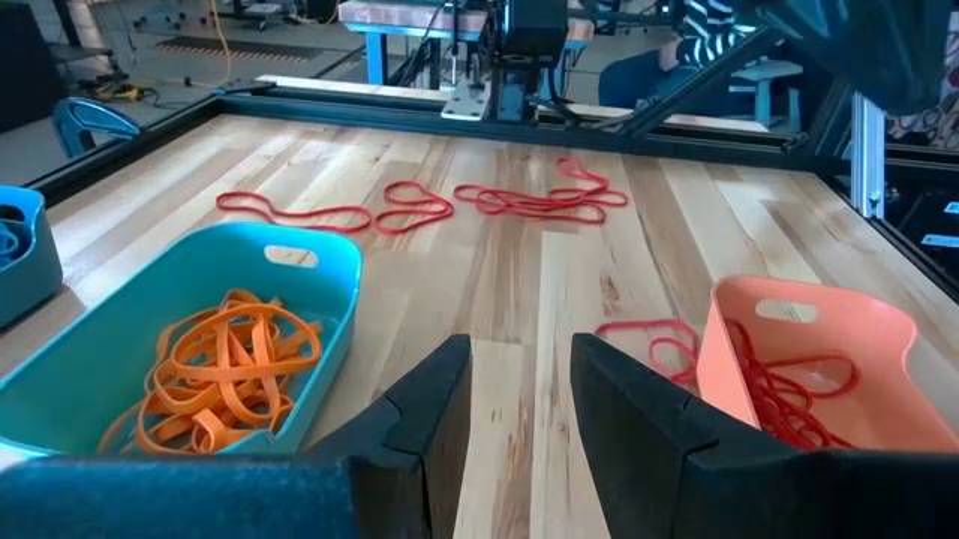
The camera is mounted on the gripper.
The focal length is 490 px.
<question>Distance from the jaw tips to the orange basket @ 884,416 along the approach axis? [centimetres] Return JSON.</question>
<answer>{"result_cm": 11.1}</answer>
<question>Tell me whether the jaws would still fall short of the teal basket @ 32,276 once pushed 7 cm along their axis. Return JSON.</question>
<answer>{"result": true}</answer>
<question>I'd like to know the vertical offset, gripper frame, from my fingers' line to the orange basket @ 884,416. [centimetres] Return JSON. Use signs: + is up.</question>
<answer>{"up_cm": -9.8}</answer>
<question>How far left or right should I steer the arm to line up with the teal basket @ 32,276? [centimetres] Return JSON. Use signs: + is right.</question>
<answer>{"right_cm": -28.0}</answer>
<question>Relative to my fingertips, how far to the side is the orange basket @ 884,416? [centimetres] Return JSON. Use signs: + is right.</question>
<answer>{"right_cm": 19.6}</answer>
